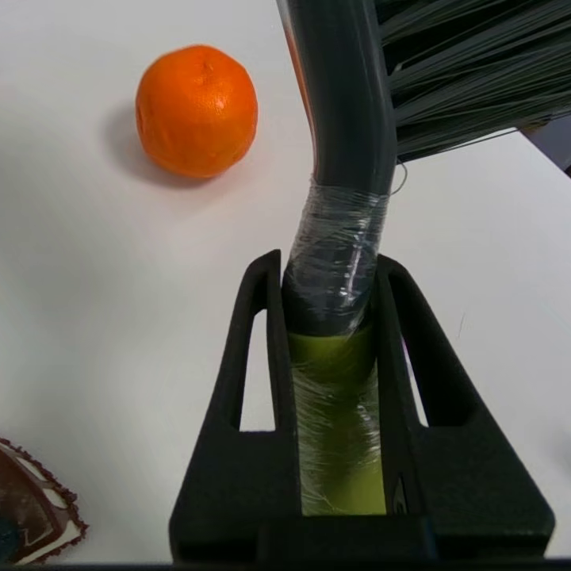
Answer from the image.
The orange at (x=196, y=112): how wide? Measure in inches. Answer: 2.7 inches
Can you tell me whether the brush at (x=335, y=413) or the orange at (x=196, y=112) is closer to the camera? Answer: the brush
